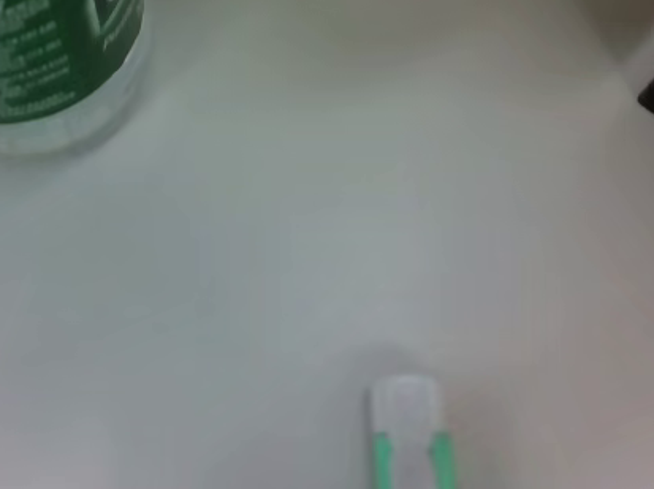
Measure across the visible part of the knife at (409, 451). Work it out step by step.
Actual size ≈ 1.6 cm
Opposite edges: (372, 453), (453, 449)
Size in the image = sqrt((453 - 372)^2 + (453 - 449)^2) = 81 px
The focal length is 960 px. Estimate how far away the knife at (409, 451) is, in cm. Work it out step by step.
Distance from the camera = focal length * actual size / size in the image = 960 * 1.6 / 81 = 19.0 cm
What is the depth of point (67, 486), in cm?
20.3
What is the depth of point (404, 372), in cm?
21.1
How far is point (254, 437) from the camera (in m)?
0.207
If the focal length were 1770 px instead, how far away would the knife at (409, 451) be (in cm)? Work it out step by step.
Distance from the camera = focal length * actual size / size in the image = 1770 * 1.6 / 81 = 35.0 cm
